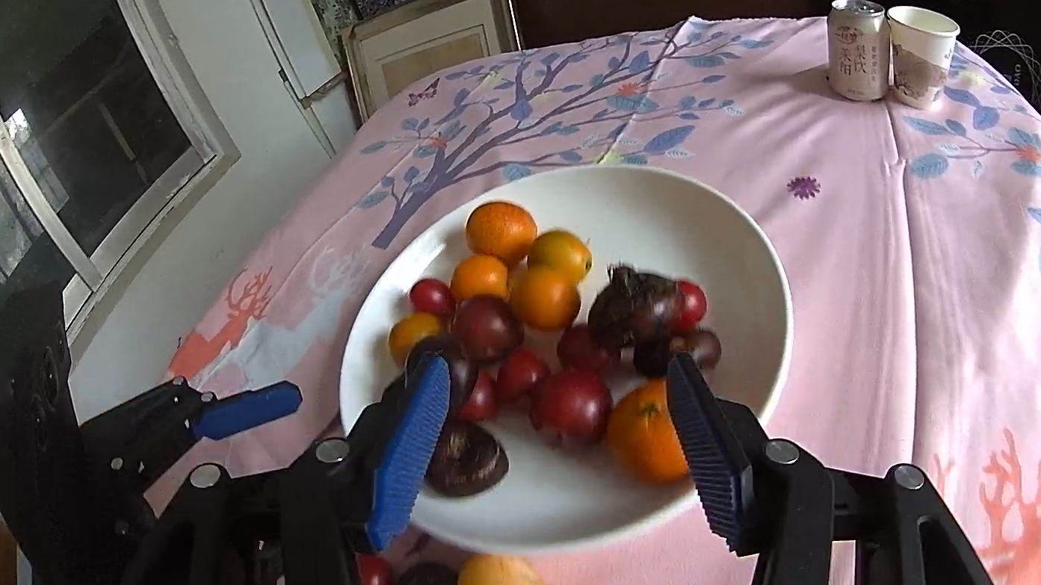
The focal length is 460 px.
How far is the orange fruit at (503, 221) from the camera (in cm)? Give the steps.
Real size ≈ 3.6 cm
Endpoints: (491, 254), (511, 203)
Size in the image = √((511 - 491)² + (254 - 203)²) = 55 px
Depth = focal length × real size / size in the image = 460 × 3.6 / 55 = 30.1 cm
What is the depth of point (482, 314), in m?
0.246
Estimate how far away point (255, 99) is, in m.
1.167
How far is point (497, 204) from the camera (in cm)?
29.9
